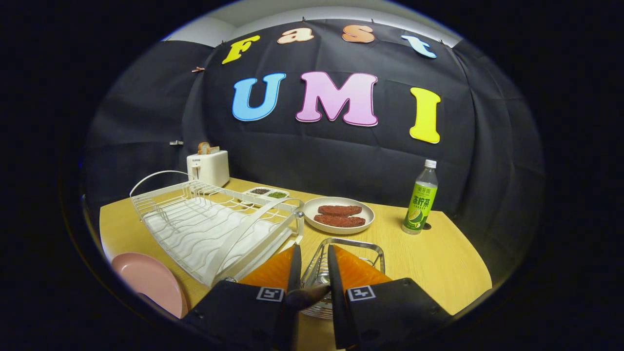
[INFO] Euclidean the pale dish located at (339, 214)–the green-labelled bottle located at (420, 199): 22.3 centimetres
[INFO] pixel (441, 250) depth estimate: 24.5 centimetres
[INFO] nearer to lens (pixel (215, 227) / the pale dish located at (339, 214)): pixel (215, 227)
